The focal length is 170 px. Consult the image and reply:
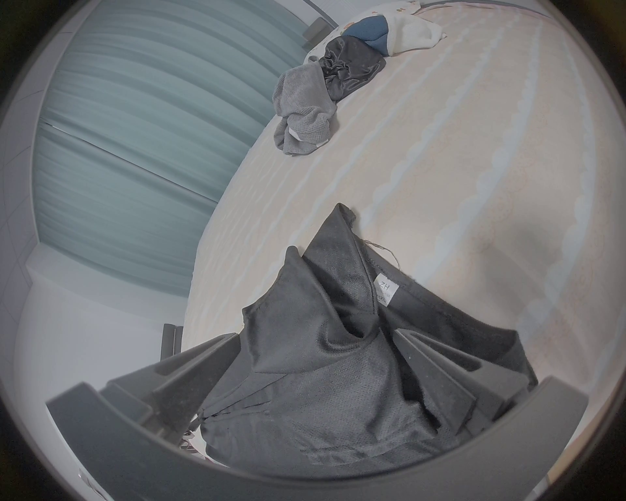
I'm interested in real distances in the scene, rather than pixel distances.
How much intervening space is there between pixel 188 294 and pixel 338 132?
2705 mm

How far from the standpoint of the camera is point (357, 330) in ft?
0.369

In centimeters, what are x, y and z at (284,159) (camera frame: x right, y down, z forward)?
(-6.7, -21.9, 37.6)

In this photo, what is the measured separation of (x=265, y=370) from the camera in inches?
6.58

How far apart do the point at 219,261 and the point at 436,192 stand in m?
0.554

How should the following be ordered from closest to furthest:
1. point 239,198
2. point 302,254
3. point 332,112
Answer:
point 302,254 < point 332,112 < point 239,198

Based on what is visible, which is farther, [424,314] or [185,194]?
[185,194]

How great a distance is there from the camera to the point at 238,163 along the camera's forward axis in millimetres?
1269

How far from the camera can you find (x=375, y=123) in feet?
0.627

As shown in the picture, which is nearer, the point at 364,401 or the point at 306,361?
the point at 364,401

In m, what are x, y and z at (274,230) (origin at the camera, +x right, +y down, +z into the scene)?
(-0.066, -0.035, 0.286)

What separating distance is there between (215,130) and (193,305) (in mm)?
1254

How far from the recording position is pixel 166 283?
180.3 centimetres

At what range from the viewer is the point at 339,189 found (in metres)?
0.200

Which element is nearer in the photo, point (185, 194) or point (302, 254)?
point (302, 254)

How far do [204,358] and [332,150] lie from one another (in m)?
0.288

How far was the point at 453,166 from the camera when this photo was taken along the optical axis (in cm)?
10.7

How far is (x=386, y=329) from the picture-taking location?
0.351 ft

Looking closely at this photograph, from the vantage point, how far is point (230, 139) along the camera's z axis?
3.660 feet

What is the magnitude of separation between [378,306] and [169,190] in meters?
1.777

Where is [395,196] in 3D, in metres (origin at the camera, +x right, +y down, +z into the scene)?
(0.077, -0.049, 0.142)

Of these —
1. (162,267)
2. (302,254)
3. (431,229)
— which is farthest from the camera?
(162,267)

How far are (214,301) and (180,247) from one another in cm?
166.0
